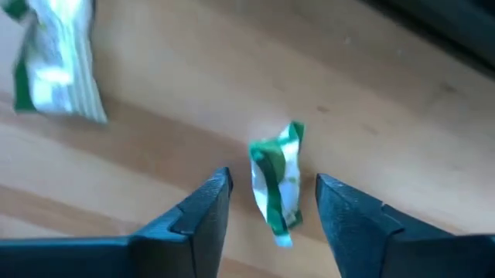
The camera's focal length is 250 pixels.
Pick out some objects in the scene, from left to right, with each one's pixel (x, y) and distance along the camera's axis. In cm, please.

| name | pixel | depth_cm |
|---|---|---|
| green white candy wrapper | [52, 72] | 8.1 |
| green white candy wrapper | [275, 172] | 9.3 |

